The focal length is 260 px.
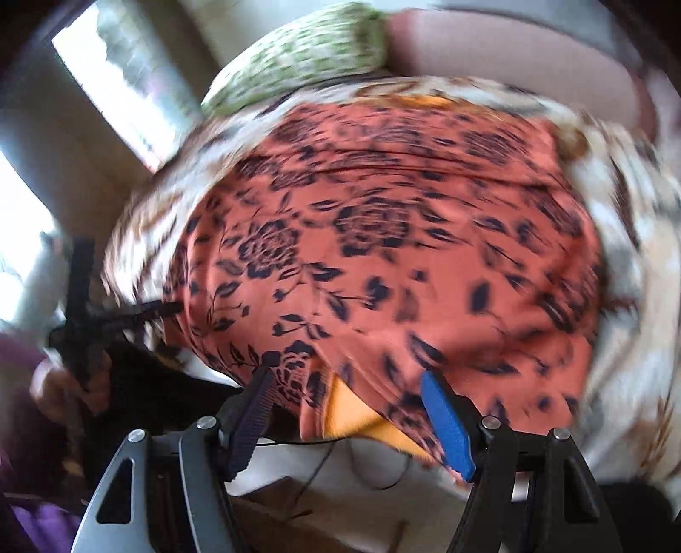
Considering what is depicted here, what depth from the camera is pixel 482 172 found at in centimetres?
23.8

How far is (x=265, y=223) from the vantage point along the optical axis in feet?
0.892

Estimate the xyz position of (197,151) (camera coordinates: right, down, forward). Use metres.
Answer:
(-0.382, -0.384, 0.517)

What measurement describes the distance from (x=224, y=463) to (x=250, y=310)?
18.3 cm

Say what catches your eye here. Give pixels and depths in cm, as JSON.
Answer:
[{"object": "orange garment", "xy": [383, 264], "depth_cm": 21.1}]

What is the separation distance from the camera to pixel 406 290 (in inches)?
7.74

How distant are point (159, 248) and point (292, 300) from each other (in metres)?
0.292

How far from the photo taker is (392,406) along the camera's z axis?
0.563ft

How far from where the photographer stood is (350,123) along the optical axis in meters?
0.334

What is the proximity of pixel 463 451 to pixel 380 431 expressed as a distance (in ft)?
0.404

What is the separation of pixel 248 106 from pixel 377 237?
0.682 metres

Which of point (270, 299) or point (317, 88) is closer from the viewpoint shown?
point (270, 299)

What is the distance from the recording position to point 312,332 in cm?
20.7

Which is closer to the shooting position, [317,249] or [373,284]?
[373,284]

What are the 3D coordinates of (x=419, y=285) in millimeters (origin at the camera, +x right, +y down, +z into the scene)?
(57, -11, 195)

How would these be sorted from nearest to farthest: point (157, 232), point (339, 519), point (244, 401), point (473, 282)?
point (244, 401)
point (473, 282)
point (157, 232)
point (339, 519)

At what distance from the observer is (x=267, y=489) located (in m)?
0.430

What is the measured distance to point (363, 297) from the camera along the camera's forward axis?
0.204 m
